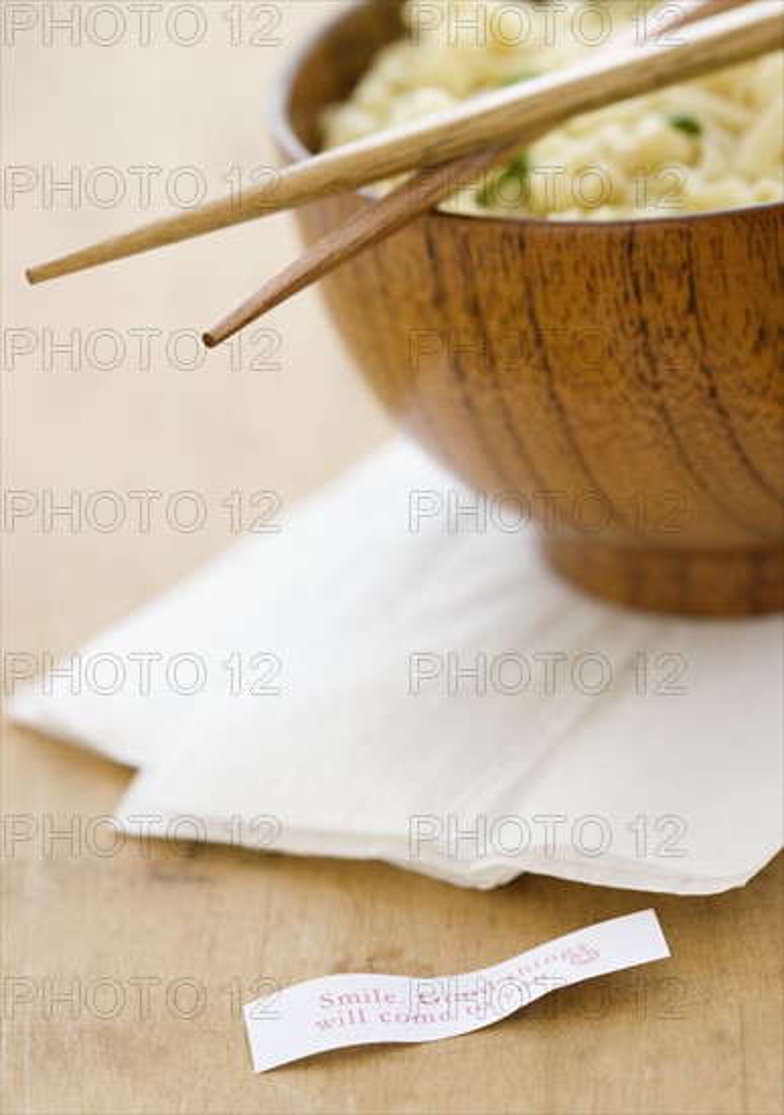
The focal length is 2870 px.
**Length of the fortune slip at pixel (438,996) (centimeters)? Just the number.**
6

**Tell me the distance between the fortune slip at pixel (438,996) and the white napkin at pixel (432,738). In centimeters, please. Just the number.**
6

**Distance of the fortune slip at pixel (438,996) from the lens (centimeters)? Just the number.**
42

